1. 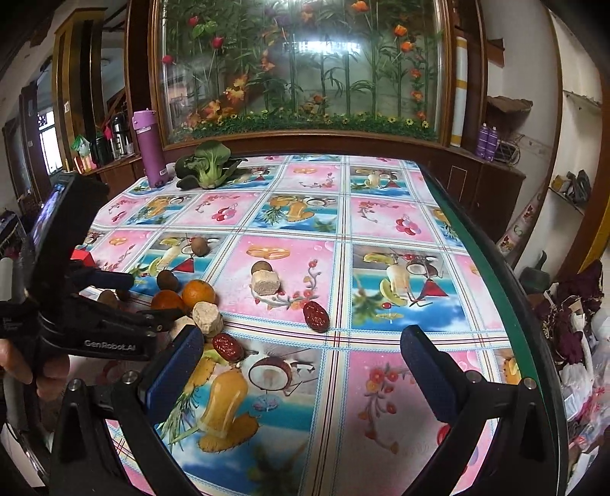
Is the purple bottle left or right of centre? left
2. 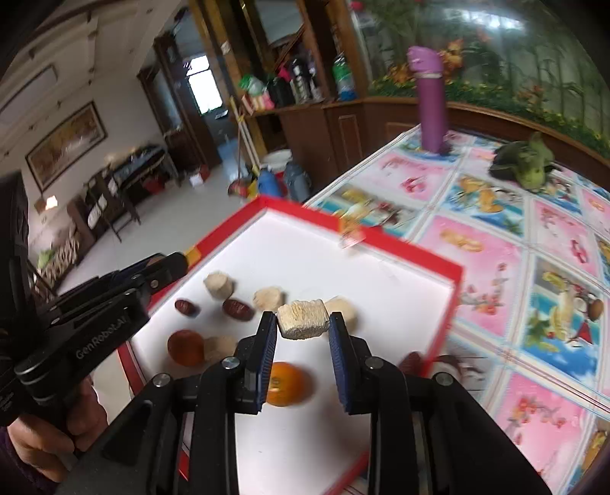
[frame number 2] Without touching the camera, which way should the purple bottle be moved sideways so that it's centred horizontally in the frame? left
